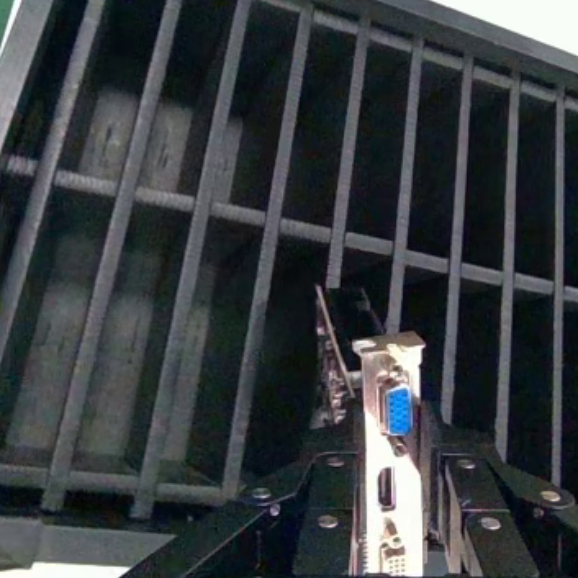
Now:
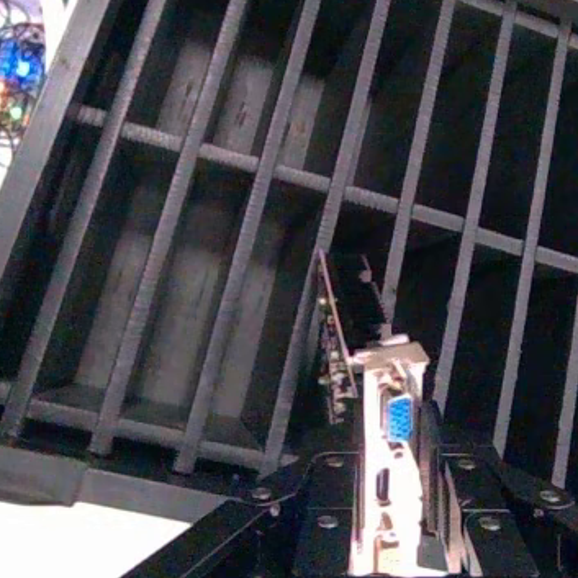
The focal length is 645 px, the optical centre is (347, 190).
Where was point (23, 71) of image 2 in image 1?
out of view
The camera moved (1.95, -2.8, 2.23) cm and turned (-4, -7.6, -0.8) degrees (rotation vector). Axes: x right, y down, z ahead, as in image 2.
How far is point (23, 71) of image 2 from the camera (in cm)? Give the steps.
Same point in image 1: out of view, so can't triangulate
Depth ≈ 104.3 cm
